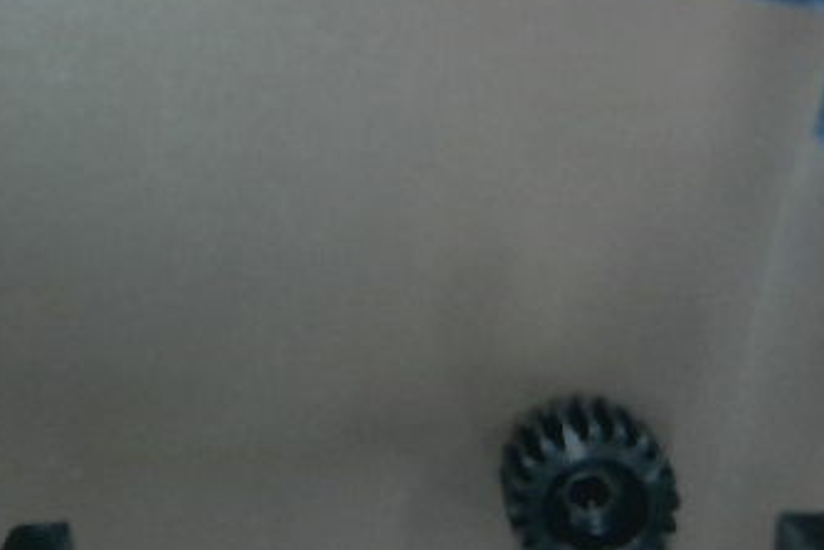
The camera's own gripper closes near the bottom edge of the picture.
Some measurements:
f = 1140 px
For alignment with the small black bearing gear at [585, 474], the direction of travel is right.
